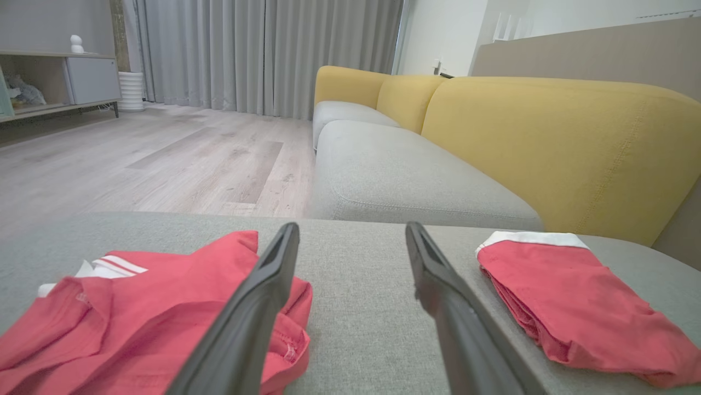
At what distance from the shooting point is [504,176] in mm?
890

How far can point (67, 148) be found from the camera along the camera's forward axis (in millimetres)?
1441

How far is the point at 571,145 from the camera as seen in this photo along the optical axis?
26.45 inches

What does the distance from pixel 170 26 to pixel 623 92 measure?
12.535 ft

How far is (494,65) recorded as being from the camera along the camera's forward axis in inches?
58.13

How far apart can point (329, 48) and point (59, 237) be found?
3.458 metres

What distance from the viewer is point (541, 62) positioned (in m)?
1.158

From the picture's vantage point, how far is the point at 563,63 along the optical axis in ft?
3.441

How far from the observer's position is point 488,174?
96.8cm

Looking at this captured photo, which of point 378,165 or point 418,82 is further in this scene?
point 418,82

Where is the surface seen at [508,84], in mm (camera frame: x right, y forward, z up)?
(576, 962, 460)

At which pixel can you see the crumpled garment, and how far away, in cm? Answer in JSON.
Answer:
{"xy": [136, 307], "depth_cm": 18.6}

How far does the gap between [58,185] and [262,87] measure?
8.303 ft

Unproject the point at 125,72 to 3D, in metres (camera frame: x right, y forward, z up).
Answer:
(-2.109, 2.397, 1.288)

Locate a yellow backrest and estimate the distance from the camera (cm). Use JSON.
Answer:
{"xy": [559, 148], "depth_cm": 70.5}

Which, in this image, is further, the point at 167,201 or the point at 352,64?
the point at 352,64

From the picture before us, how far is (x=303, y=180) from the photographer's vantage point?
1553 mm

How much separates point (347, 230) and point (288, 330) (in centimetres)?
21.3

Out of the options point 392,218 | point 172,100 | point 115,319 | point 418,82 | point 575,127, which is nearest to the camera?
point 115,319
